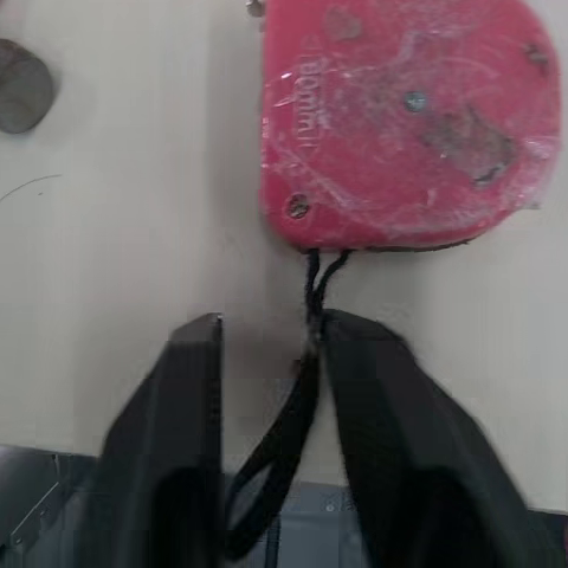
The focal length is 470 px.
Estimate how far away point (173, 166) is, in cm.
11.4
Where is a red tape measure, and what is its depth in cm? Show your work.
Position in the image: (402, 120)
Edge pixels: (262, 125), (561, 125)
Size in pixels = 561 − 262 = 299 px
Actual size ≈ 5.6 cm
Depth = focal length × actual size ÷ size in pixels = 470 × 5.6 ÷ 299 = 8.8 cm
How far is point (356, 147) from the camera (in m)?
0.089
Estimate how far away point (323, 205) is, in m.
0.090
